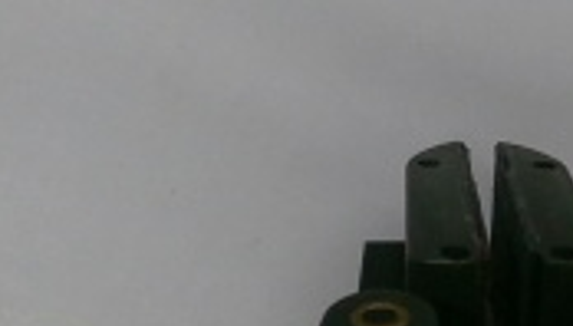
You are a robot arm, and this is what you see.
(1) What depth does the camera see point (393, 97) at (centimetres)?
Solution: ~12.9 centimetres
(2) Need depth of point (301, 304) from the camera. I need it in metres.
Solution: ~0.115 metres
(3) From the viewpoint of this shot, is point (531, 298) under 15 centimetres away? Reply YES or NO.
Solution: YES
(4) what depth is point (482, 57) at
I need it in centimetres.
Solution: ~12.9 centimetres
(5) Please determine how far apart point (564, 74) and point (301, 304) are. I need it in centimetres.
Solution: ~6.2 centimetres
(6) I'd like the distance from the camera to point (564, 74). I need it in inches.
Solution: ~4.9 inches
